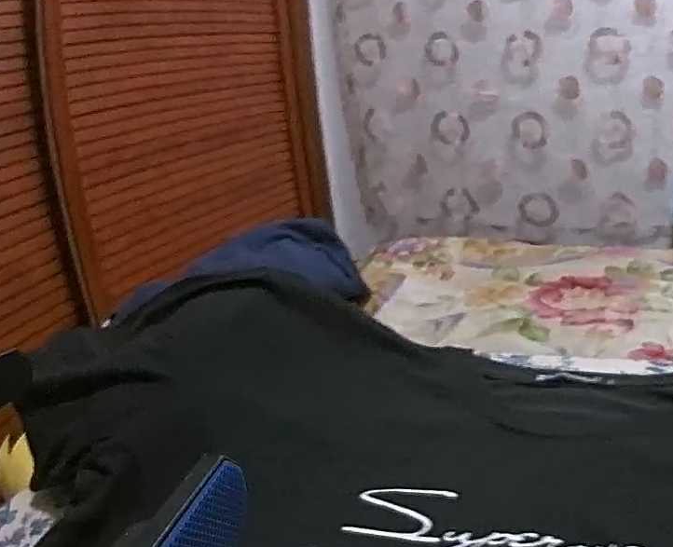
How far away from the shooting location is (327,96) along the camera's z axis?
7.676 feet

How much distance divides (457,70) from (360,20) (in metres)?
0.46

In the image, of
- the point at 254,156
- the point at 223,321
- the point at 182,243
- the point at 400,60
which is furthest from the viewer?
the point at 400,60

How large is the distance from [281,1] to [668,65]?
1.35 metres

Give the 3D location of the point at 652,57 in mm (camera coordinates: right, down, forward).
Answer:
(1074, -790, 1707)

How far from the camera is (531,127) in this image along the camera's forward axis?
2.01 meters

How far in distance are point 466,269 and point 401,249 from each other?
221 millimetres

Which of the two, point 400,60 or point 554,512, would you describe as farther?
point 400,60

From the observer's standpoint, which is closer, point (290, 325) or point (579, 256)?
point (290, 325)

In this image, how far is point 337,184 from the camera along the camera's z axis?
2472 mm

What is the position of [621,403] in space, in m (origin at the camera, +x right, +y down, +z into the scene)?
(0.207, 0.097, 0.380)

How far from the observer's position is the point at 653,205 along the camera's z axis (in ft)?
6.12

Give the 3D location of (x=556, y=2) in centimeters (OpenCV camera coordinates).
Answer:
(74.5, -99.9, 181.0)

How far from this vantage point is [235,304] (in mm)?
430

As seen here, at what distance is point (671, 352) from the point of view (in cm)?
90.5

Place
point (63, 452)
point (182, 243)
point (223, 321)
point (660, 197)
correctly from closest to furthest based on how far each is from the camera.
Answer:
point (63, 452)
point (223, 321)
point (182, 243)
point (660, 197)

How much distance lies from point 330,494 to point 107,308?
2.332 ft

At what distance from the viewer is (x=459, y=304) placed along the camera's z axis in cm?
128.0

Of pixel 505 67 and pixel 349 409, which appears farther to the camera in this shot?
pixel 505 67

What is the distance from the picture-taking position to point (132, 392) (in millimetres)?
375

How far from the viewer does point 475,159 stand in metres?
2.15

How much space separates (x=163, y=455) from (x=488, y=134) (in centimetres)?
198.5

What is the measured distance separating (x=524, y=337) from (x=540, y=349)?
6.3 centimetres
